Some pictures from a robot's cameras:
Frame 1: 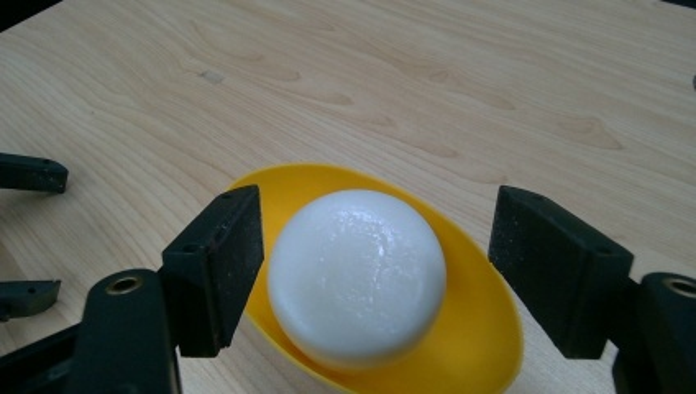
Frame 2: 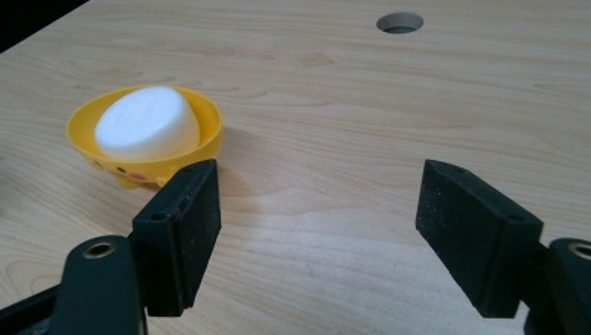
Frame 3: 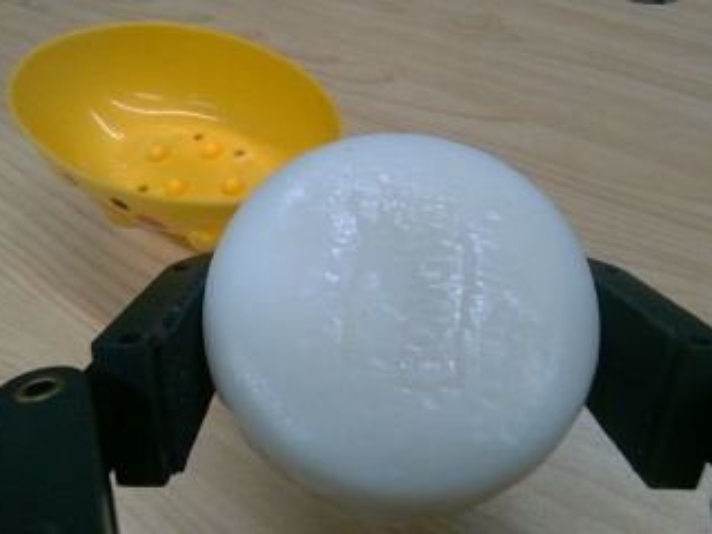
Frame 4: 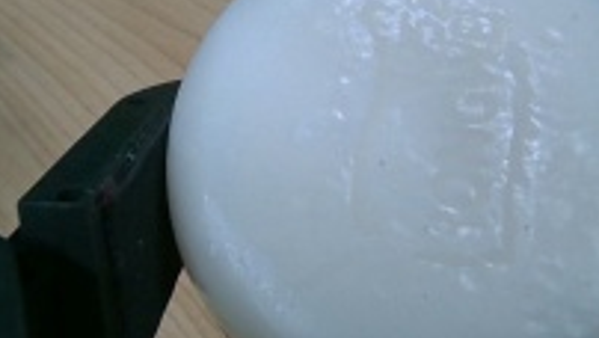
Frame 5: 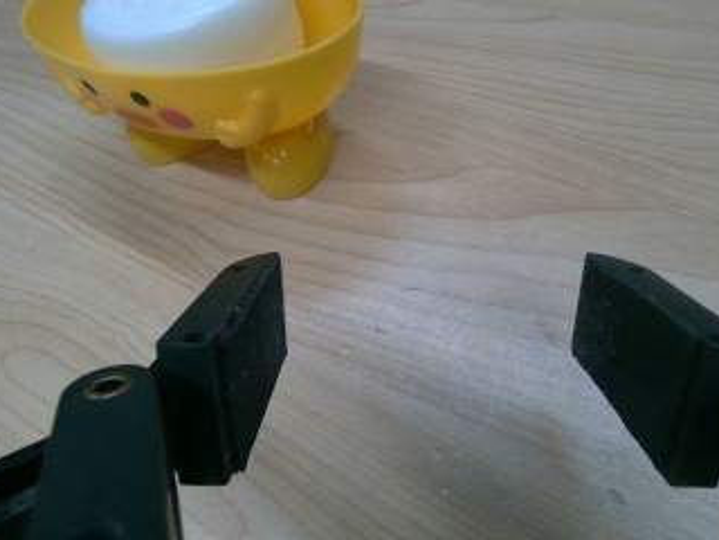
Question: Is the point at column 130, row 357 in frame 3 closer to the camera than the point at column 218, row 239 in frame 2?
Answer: yes

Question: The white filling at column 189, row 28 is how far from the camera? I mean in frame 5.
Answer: 136 millimeters

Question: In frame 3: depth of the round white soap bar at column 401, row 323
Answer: 73 millimeters

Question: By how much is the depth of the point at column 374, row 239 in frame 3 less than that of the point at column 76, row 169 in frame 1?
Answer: 163 millimeters

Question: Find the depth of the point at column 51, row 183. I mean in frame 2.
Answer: 281 millimeters

